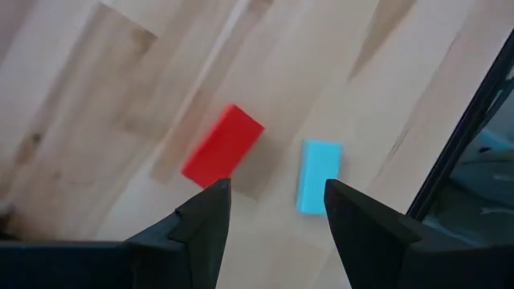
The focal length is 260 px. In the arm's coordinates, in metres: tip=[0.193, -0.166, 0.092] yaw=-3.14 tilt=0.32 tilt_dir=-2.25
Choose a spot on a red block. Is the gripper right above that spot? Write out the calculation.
Red block: at (222, 144)
Spot straight below the gripper: (244, 156)
Gap right in the picture ≈ -0.020 m
Gap up in the picture ≈ 0.013 m
Picture right, in the arm's axes = (cos(yaw), sin(yaw)) = (cos(-3.14), sin(-3.14)) = (-1.000, -0.002)
Picture up, in the arm's axes = (-sin(yaw), cos(yaw)) = (0.002, -1.000)
Move = gap right * picture right + gap up * picture up = -0.020 * (-1.000, -0.002) + 0.013 * (0.002, -1.000) = (0.020, -0.013) m
Target = tip + move = (0.193, -0.166) + (0.020, -0.013) = (0.213, -0.179) m
Distance to move = sqrt(0.020^2 + (-0.013)^2) = 0.024 m
Lined up (within 0.02 m)? 0.024 >= 0.02, so no
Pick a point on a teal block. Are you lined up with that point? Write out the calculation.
Teal block: at (319, 174)
Spot straight below the gripper: (244, 156)
Gap right in the picture ≈ 0.063 m
Gap up in the picture ≈ -0.016 m
Picture right, in the arm's axes = (cos(yaw), sin(yaw)) = (cos(-3.14), sin(-3.14)) = (-1.000, -0.002)
Picture up, in the arm's axes = (-sin(yaw), cos(yaw)) = (0.002, -1.000)
Move = gap right * picture right + gap up * picture up = 0.063 * (-1.000, -0.002) + (-0.016) * (0.002, -1.000) = (-0.063, 0.016) m
Target = tip + move = (0.193, -0.166) + (-0.063, 0.016) = (0.130, -0.150) m
Distance to move = sqrt((-0.063)^2 + 0.016^2) = 0.065 m
Lined up (within 0.02 m)? 0.065 >= 0.02, so no
